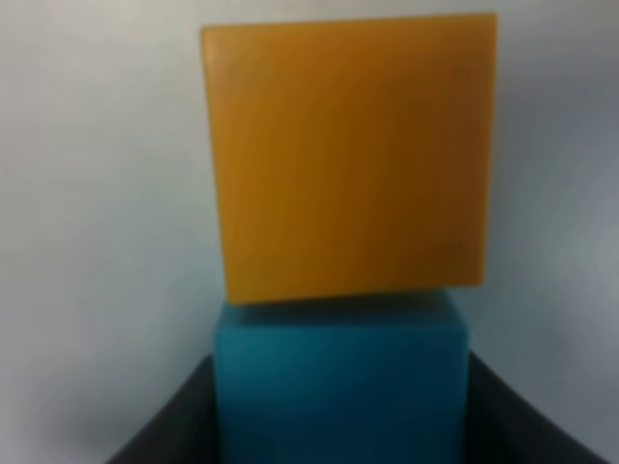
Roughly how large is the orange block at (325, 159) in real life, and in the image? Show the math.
Physical size ≈ 4.4 cm
Edge pixels: (215, 165), (488, 151)
Size in the image = √((488 − 215)² + (165 − 151)²) = 273 px
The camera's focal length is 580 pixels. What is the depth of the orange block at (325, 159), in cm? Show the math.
Distance = focal length × physical size / size in the image = 580 × 4.4 / 273 = 9.3 cm
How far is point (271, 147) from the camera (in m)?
0.092
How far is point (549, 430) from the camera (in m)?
0.098
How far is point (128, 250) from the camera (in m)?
0.137
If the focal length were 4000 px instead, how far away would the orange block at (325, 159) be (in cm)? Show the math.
Distance = focal length × physical size / size in the image = 4000 × 4.4 / 273 = 64.5 cm
